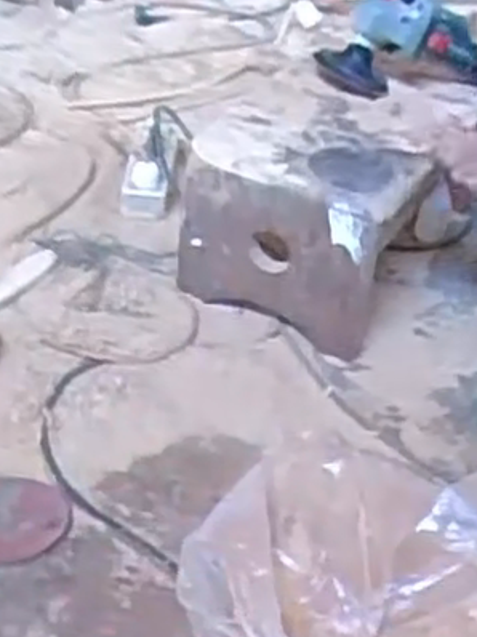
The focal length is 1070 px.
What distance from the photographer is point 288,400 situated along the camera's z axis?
1086 mm

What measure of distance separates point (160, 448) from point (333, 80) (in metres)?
0.479

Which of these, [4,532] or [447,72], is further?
[447,72]

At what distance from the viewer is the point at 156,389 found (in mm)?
1059

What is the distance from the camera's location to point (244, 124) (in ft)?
3.735

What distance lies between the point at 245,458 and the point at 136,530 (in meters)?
0.144

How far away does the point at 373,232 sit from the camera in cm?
106.0

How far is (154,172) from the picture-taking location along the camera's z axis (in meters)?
1.316

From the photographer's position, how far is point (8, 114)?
1490 millimetres

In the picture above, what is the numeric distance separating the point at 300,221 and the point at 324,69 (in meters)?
0.228

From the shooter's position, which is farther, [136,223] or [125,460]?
[136,223]

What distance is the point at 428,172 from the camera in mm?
1081

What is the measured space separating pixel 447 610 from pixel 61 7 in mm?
1283

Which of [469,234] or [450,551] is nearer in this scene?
[450,551]

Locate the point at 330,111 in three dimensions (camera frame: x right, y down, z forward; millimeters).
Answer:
(101, -227, 1178)

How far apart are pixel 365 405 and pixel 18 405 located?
1.148 feet

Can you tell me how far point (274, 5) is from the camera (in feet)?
6.231

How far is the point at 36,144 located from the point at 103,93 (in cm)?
19.7

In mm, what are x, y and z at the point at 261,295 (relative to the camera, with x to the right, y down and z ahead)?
(25, -25, 1157)

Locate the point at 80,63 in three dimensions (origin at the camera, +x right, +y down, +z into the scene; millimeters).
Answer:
(-242, -392, 1663)

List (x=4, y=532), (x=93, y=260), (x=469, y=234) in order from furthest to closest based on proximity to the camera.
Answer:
1. (x=469, y=234)
2. (x=93, y=260)
3. (x=4, y=532)

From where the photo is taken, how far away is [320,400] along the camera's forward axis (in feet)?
3.582

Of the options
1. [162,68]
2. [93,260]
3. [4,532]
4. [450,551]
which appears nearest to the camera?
[450,551]
